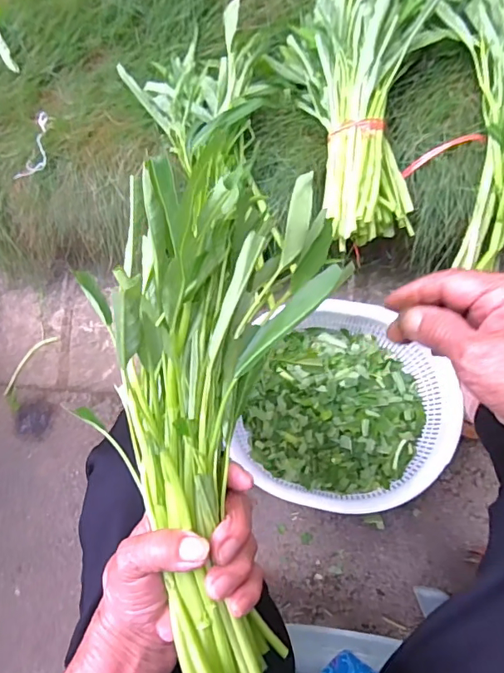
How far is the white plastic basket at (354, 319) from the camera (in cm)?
68.8
